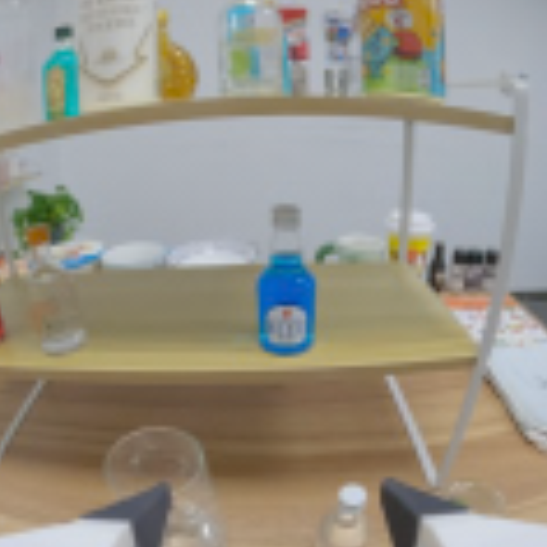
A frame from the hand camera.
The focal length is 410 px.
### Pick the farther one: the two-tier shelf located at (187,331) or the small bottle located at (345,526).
the two-tier shelf

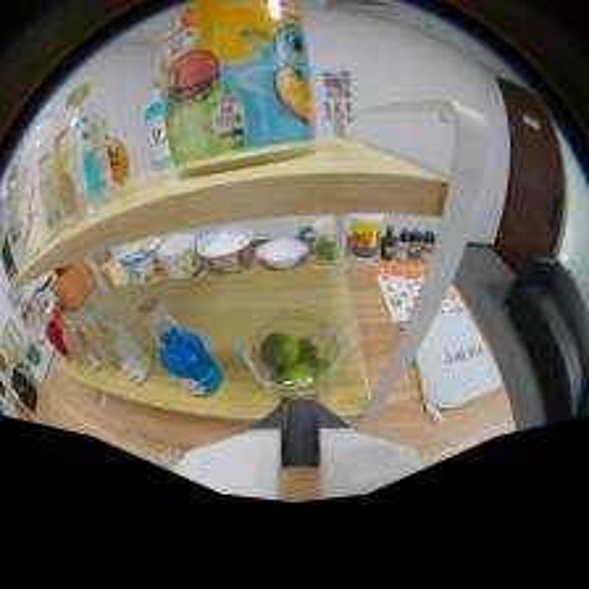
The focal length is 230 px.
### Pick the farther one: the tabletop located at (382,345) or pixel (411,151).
pixel (411,151)

